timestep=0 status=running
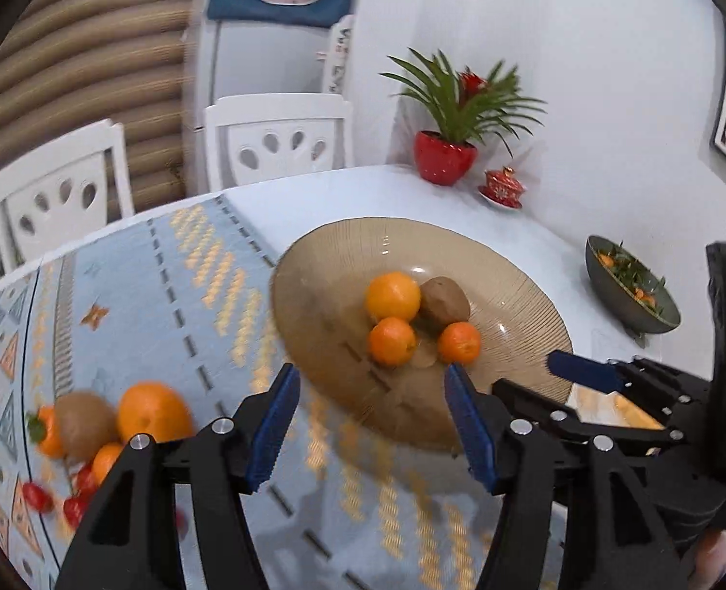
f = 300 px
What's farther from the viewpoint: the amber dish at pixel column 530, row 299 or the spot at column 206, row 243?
the spot at column 206, row 243
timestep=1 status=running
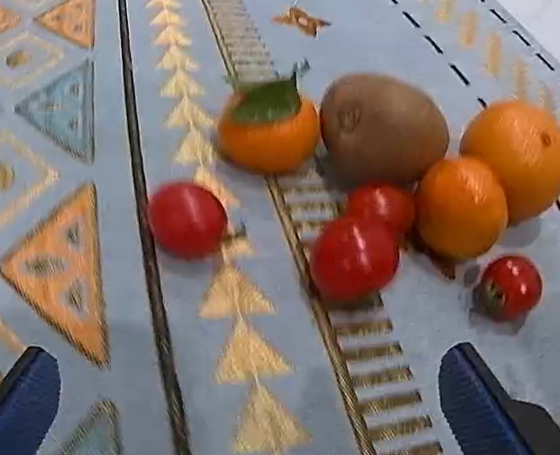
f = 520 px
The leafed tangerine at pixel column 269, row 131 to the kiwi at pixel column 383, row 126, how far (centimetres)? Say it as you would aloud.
five centimetres
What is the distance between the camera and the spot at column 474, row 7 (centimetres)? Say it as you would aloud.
forty-six centimetres
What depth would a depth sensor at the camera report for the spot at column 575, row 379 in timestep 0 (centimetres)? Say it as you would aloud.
fifteen centimetres
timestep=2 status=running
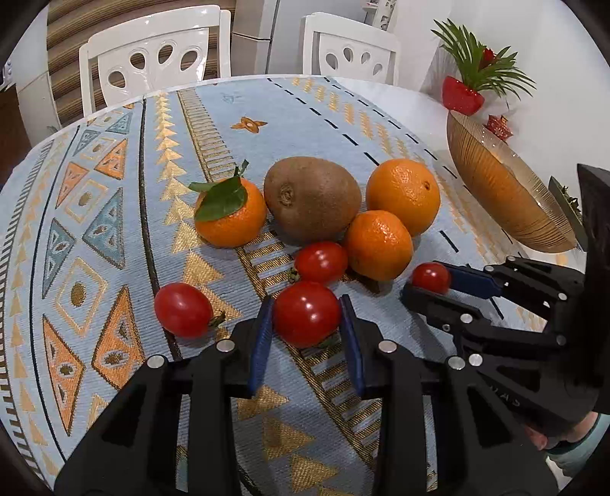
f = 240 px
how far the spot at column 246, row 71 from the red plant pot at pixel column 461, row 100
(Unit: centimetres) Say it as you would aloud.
ninety-eight centimetres
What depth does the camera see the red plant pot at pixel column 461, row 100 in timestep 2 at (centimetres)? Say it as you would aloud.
fifty-two centimetres
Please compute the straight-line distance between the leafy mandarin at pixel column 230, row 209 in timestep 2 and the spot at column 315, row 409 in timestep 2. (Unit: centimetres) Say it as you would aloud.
twelve centimetres
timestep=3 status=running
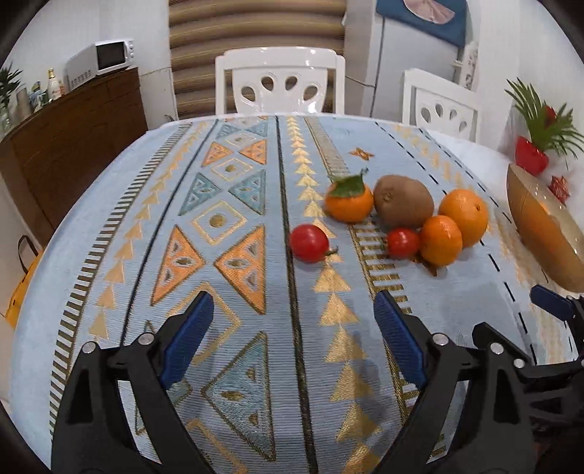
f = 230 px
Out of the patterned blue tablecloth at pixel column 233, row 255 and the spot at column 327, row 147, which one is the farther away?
the spot at column 327, row 147
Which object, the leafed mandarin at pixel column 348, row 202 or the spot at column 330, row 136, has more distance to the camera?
the spot at column 330, row 136
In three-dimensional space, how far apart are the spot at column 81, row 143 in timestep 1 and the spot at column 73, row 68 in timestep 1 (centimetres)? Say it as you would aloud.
seven centimetres
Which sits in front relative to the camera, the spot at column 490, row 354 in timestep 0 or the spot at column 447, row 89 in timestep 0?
the spot at column 490, row 354 in timestep 0
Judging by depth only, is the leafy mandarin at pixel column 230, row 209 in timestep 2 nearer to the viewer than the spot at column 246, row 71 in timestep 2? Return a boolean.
true
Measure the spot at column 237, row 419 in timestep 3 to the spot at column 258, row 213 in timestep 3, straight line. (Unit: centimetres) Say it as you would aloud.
eighteen centimetres
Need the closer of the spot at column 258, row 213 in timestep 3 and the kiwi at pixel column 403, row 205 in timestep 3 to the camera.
the kiwi at pixel column 403, row 205 in timestep 3
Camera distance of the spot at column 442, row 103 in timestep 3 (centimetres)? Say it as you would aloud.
fifty-two centimetres
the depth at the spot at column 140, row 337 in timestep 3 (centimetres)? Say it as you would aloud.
seven centimetres
